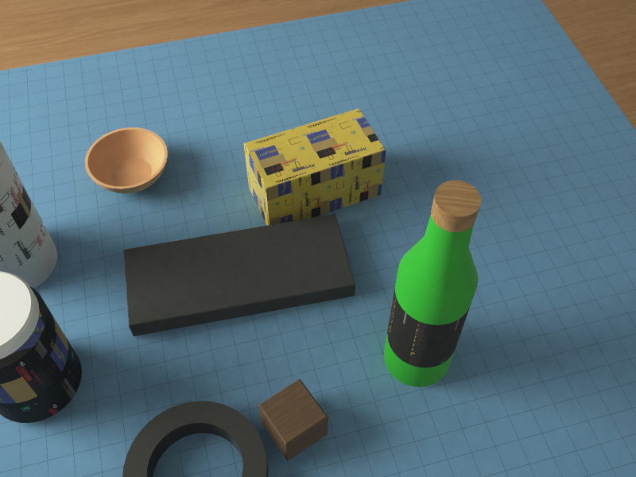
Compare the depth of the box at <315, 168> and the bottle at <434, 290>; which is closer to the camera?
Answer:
bottle
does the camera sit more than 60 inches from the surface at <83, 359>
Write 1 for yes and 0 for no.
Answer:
0
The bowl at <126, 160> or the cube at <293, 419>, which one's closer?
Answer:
cube
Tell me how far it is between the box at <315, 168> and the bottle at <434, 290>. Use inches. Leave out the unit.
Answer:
8.7
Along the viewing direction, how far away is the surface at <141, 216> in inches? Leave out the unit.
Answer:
29.2
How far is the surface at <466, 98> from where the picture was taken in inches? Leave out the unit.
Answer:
33.2
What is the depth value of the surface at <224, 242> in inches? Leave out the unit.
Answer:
27.4
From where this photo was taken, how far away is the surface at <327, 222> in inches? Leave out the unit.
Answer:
28.0
